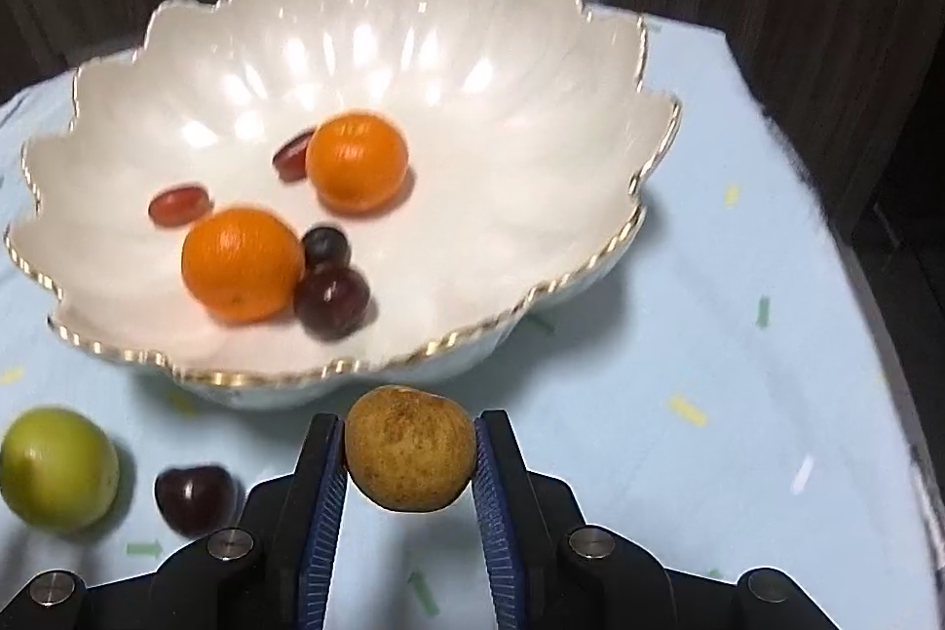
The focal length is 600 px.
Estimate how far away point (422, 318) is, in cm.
23.0
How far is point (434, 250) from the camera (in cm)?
25.5
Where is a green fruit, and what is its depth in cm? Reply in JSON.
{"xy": [58, 467], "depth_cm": 17.5}
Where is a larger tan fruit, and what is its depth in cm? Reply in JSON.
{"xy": [409, 448], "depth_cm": 10.6}
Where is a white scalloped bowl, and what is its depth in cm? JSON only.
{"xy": [497, 90], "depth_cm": 30.4}
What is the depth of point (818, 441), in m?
0.175
